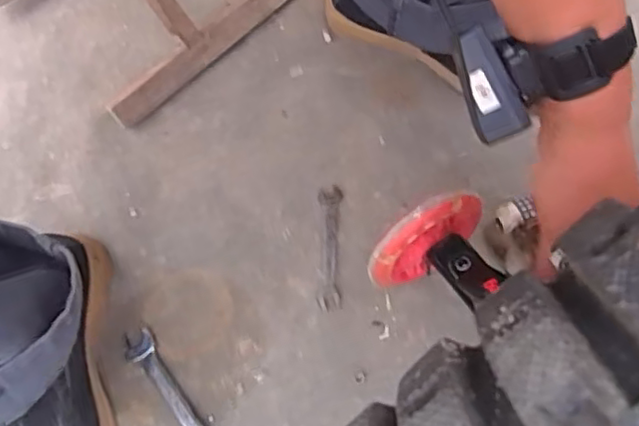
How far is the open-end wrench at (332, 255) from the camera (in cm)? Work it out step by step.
Edges: (330, 185), (330, 310)
Actual span across the line of sight ≈ 11.5 cm
Span in the image = 310 - 185 = 125 px
Focal length ≈ 650 px
Distance = focal length * actual span / span in the image = 650 * 11.5 / 125 = 59.8 cm
